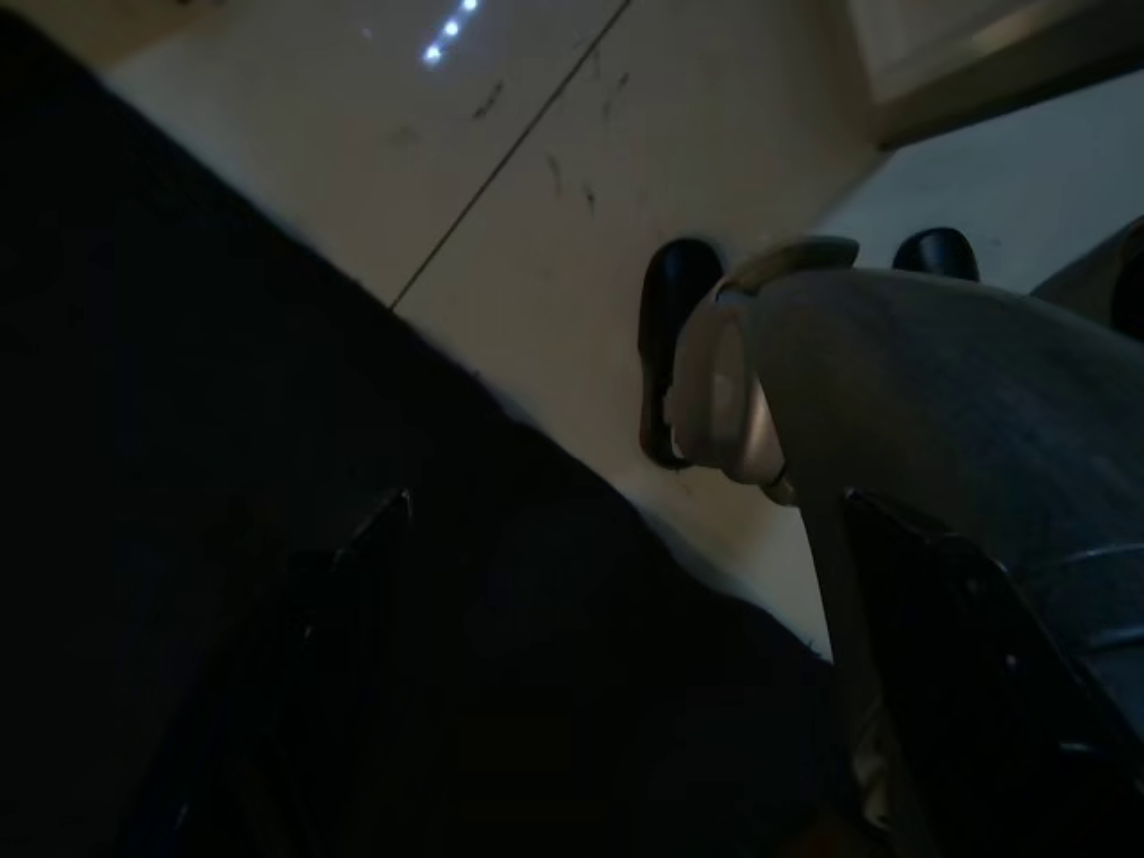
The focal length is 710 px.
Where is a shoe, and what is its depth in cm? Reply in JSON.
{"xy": [685, 269], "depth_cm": 61.2}
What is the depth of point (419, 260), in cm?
62.4
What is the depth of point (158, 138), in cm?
58.4
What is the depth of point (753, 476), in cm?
34.9
